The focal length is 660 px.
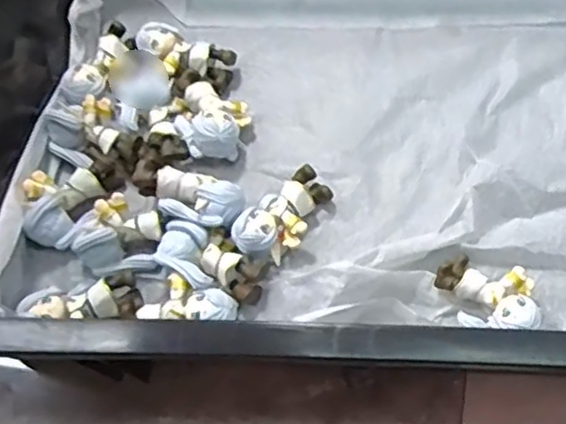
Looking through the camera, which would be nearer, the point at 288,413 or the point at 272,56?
the point at 288,413

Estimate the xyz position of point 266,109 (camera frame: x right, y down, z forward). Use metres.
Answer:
(-0.008, -0.069, 0.470)

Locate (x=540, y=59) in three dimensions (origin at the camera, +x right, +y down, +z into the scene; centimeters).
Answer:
(17.5, -10.4, 43.8)

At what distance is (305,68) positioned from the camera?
47.5 cm

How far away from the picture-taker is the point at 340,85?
0.461m

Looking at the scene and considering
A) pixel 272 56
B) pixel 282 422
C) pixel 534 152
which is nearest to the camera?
pixel 282 422

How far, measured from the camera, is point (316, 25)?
497 mm

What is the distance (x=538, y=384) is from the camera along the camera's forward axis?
0.342 metres

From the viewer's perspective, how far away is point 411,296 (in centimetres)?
37.2

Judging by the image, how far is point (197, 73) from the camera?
0.477 meters

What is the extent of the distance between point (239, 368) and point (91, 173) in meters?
0.160

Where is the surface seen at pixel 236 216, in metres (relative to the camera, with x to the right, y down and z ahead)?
(-0.026, 0.004, 0.402)

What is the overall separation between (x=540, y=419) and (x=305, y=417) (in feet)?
0.427

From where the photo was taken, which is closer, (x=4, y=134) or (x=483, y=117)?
(x=483, y=117)

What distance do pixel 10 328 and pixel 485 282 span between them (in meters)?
0.235

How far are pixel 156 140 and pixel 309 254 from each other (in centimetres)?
13.1

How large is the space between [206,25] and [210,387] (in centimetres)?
28.2

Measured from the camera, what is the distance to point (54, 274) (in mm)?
442

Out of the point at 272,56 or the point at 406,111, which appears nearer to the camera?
the point at 406,111

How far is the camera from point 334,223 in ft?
1.356

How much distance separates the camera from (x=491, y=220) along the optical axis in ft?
1.270

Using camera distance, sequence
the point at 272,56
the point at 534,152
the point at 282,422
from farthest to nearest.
the point at 272,56, the point at 534,152, the point at 282,422

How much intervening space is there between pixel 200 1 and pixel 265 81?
10.0 cm
